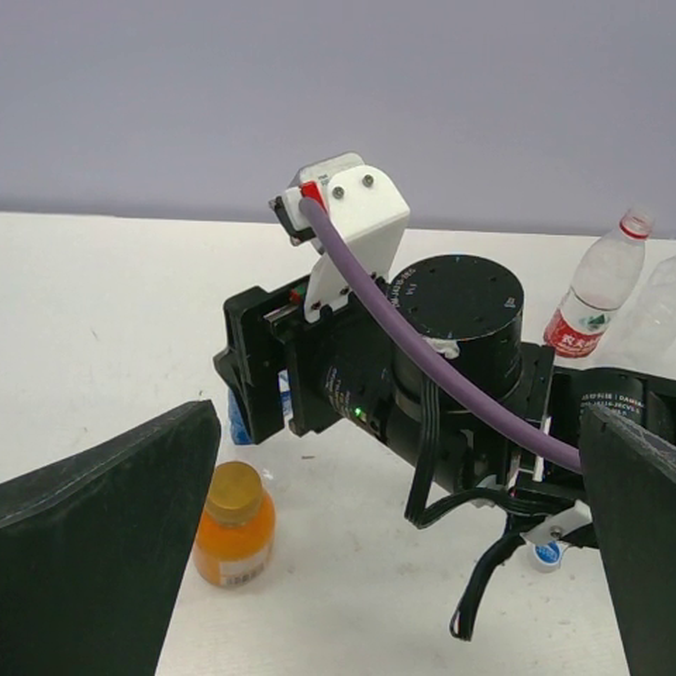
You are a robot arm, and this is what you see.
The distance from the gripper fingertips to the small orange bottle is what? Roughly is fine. Roughly 0.34 m
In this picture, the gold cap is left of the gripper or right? Left
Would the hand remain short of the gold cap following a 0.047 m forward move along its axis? Yes
